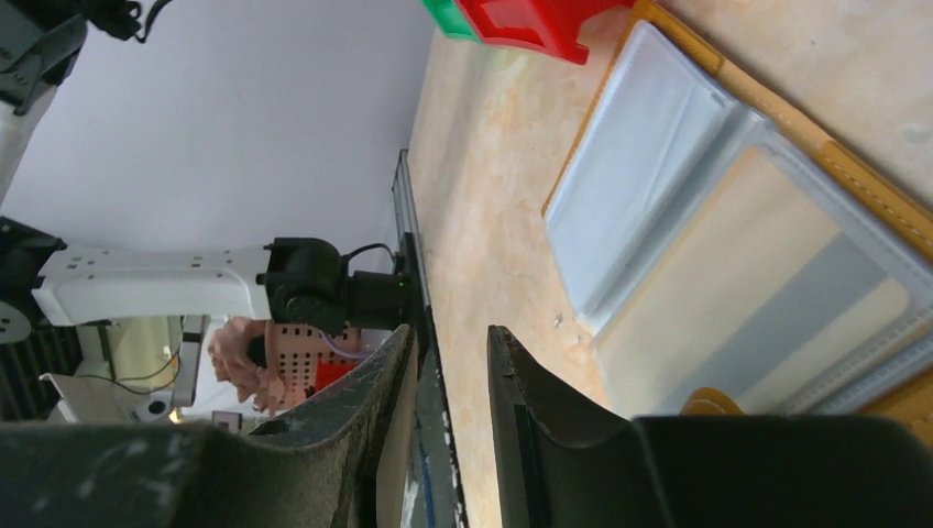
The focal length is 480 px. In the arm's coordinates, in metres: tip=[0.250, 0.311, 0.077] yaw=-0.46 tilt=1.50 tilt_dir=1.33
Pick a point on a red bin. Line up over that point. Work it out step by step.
Red bin: pixel (546, 37)
Spot straight below the gripper: (621, 352)
Gap right in the picture: about 0.028 m, ignoring height (the point only appears left of the landing spot because of the viewpoint)
Gap up in the picture: about 0.115 m
Picture right, in the arm's axes = (cos(yaw), sin(yaw)) = (cos(-0.46), sin(-0.46)) = (0.896, -0.444)
Picture up, in the arm's axes = (-sin(yaw), cos(yaw)) = (0.444, 0.896)
Move = gap right * picture right + gap up * picture up = 0.028 * (0.896, -0.444) + 0.115 * (0.444, 0.896) = (0.076, 0.091) m
Target = tip + move = (0.250, 0.311) + (0.076, 0.091) = (0.326, 0.402) m
Distance to move = sqrt(0.076^2 + 0.091^2) = 0.119 m
Lined up before the move (within 0.02 m)? 0.119 >= 0.02, so no
